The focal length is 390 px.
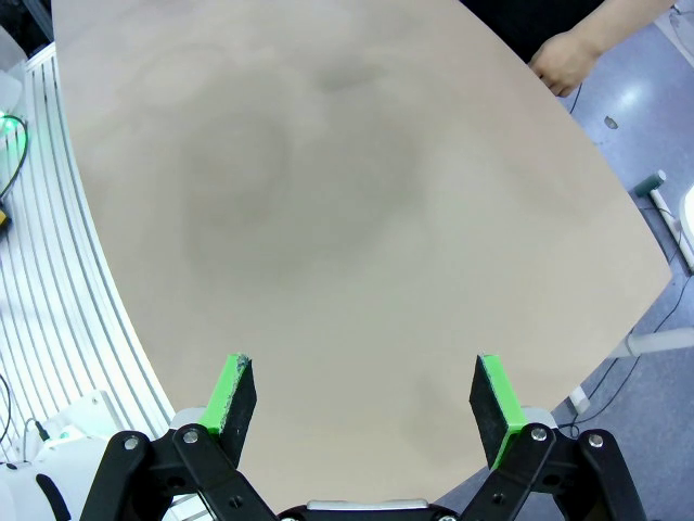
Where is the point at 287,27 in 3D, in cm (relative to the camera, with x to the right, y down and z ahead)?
(-8.5, -32.9, 46.3)

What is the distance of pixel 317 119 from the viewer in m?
0.426

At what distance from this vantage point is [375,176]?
41.1cm

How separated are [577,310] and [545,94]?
0.294m

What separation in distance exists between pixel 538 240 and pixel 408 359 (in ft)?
0.649

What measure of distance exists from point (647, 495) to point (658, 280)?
1448mm

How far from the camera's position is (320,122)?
16.76 inches

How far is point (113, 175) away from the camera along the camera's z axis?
400 millimetres

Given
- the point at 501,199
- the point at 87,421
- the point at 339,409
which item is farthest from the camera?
the point at 87,421

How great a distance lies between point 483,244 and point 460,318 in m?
0.083

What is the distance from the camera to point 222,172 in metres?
0.405

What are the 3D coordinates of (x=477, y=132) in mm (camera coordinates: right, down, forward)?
(152, -162, 433)

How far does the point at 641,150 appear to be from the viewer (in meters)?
1.516

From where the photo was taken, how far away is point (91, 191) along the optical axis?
0.395 m

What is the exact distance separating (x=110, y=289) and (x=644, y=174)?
2.083 meters

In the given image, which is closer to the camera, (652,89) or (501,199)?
(501,199)

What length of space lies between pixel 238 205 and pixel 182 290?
10.4 centimetres

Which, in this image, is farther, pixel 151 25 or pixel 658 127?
pixel 658 127

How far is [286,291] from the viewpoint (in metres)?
0.377

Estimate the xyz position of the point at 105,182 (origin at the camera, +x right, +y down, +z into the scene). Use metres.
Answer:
(-0.290, -0.102, 0.397)

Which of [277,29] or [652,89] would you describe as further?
[652,89]

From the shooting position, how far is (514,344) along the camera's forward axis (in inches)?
14.77

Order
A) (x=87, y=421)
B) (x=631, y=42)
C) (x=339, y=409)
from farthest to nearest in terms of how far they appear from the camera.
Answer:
(x=631, y=42)
(x=87, y=421)
(x=339, y=409)
